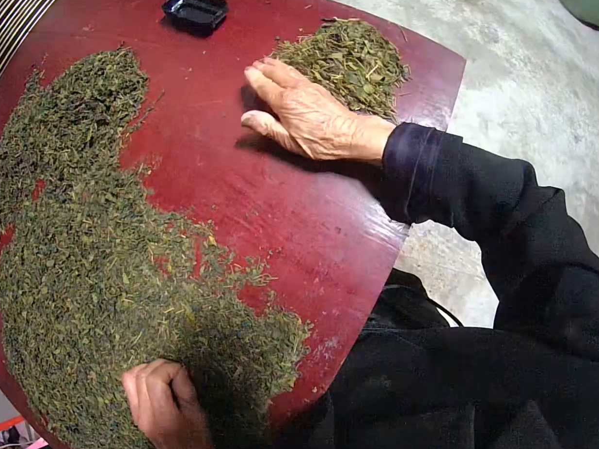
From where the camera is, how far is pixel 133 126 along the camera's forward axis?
1.060ft

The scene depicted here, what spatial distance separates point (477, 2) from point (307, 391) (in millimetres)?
1737

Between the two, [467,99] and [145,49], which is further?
[467,99]

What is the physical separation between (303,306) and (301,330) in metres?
0.025

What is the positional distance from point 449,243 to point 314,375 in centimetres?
72.3

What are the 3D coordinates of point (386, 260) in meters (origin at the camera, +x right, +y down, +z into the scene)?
(0.089, 0.037, 0.296)

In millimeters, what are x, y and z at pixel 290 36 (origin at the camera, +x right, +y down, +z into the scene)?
(-12, -241, 329)

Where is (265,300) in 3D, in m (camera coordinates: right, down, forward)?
(-0.035, 0.078, 0.299)

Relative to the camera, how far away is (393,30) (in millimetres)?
325

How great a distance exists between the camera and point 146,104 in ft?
1.071

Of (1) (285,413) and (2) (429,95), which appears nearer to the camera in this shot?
(1) (285,413)

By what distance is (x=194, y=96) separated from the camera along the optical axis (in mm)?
327

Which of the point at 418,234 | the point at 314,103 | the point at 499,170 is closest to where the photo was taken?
the point at 499,170

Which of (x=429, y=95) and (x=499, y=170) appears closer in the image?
(x=499, y=170)

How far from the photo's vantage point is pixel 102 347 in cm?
25.3

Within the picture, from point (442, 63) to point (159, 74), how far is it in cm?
37.7

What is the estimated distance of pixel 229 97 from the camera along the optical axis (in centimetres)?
32.6

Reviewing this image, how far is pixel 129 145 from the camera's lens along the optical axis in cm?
32.1

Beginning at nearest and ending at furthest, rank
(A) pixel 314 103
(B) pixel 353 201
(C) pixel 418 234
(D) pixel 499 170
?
(D) pixel 499 170 → (A) pixel 314 103 → (B) pixel 353 201 → (C) pixel 418 234

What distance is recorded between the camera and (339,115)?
26.6 centimetres

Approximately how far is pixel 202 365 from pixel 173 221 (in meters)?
0.160

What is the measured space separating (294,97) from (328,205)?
0.376ft

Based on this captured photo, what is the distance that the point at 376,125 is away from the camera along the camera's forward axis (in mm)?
268
